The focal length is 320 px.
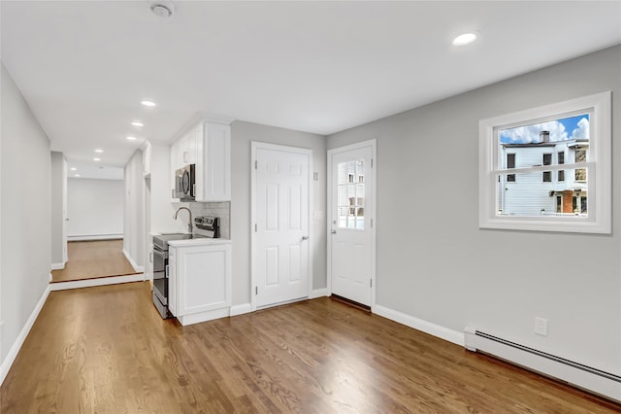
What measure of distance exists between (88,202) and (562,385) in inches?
529

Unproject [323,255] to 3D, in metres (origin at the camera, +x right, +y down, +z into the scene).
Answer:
(0.20, 0.72, 4.75)

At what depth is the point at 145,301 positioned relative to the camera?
449 cm

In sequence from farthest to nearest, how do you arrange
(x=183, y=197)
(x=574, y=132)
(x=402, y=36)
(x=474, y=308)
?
(x=183, y=197), (x=474, y=308), (x=574, y=132), (x=402, y=36)

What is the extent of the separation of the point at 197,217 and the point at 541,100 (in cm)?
448

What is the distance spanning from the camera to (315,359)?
2768mm

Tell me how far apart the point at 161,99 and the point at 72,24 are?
4.32 feet

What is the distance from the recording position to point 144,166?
19.1 feet

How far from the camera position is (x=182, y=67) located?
2486 millimetres

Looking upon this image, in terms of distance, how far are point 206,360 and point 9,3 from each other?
274 cm

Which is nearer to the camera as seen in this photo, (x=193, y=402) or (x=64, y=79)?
(x=193, y=402)

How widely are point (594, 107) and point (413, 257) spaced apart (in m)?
1.99

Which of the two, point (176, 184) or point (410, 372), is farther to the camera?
point (176, 184)

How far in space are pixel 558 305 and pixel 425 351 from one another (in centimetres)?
113

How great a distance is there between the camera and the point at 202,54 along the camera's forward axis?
7.46 ft

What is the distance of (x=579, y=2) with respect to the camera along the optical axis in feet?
5.64

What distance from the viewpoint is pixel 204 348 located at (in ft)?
9.78

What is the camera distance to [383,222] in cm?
388

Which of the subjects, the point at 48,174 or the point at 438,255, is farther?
the point at 48,174

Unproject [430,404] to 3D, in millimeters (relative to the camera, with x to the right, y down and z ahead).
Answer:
(806, 1328, 2119)

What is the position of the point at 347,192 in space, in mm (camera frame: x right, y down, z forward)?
(529, -199, 4465)

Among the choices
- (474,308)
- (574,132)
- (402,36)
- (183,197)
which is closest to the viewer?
(402,36)

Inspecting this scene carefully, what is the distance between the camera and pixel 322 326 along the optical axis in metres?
3.56
